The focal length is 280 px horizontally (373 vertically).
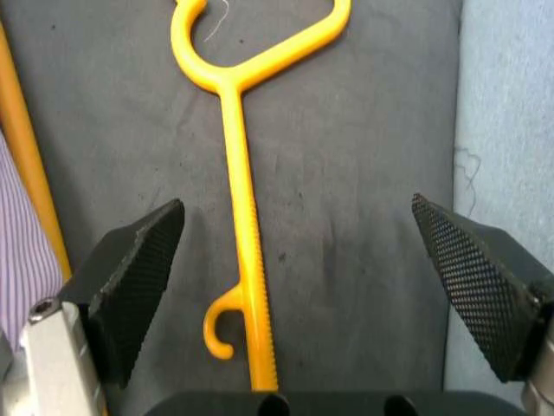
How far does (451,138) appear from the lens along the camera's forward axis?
169 mm

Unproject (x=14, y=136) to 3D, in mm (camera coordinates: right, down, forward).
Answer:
(-134, -28, 144)

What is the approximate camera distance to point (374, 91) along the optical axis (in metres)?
0.171

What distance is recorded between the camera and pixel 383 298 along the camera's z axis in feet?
0.505

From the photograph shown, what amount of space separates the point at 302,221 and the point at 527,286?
10.1cm

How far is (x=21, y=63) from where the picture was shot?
0.162 metres

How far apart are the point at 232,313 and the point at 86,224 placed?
0.087 metres

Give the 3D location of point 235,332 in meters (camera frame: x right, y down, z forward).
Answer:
(-0.020, 0.049, 0.148)

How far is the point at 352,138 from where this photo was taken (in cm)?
16.7

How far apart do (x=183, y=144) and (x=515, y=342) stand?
0.504 feet

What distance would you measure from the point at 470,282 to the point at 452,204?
0.289 feet

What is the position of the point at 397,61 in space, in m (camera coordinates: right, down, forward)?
(0.077, -0.069, 0.174)

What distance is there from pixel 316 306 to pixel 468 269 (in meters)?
0.077

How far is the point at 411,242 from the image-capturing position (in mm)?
159

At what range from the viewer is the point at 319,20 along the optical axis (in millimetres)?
175

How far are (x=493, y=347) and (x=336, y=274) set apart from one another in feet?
0.262

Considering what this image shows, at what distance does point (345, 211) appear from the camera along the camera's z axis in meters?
0.160

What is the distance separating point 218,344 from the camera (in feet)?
0.468
